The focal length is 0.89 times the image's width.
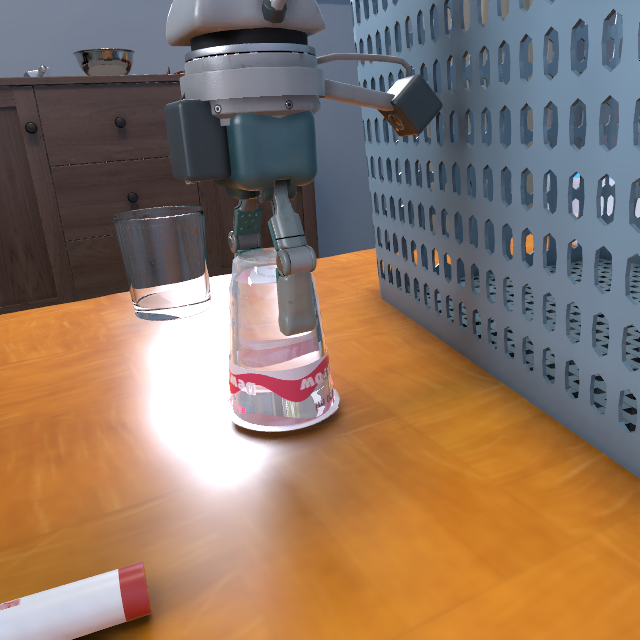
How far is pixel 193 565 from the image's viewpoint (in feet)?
0.718

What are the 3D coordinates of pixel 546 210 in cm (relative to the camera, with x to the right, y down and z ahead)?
(10.9, -5.3, 27.6)

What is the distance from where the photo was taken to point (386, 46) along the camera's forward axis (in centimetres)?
41.1

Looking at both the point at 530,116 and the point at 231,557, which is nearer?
the point at 231,557

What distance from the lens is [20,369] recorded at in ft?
1.389

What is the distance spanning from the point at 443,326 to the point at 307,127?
0.200 m

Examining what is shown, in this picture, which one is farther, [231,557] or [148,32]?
[148,32]

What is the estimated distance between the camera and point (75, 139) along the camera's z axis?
1.798 metres

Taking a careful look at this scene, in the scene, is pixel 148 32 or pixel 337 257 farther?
pixel 148 32

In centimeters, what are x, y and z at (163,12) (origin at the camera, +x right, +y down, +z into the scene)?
(-59.9, -117.7, 219.0)

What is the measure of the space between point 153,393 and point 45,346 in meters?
0.157

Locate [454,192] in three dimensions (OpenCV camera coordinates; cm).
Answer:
(8.5, -8.0, 36.0)

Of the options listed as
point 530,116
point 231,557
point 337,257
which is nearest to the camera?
point 231,557

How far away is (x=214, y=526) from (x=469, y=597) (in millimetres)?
105

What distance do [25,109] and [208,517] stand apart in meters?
1.837

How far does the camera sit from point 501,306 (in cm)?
33.3

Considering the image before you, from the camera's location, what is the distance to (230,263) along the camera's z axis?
2.148 meters

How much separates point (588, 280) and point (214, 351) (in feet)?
0.890

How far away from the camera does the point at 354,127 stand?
2.684m

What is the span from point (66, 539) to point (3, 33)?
227.5 cm

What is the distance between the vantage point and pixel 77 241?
6.157 ft

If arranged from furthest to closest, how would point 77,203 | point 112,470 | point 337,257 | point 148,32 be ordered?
point 148,32 → point 77,203 → point 337,257 → point 112,470

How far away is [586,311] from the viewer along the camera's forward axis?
262 mm
